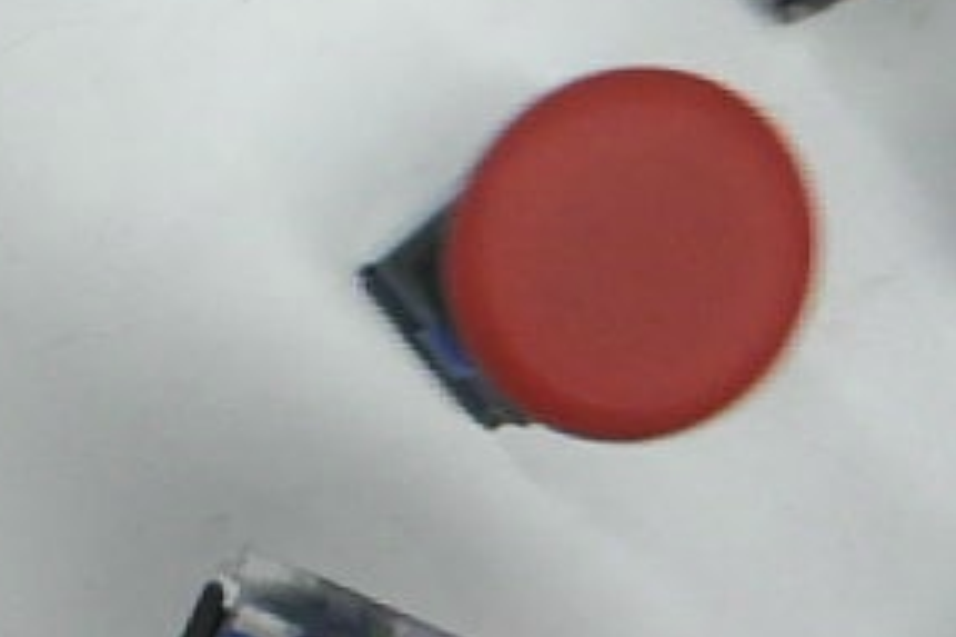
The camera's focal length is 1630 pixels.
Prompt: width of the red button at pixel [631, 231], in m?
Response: 0.037 m

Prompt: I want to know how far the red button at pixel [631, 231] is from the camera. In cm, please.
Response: 15.8 cm

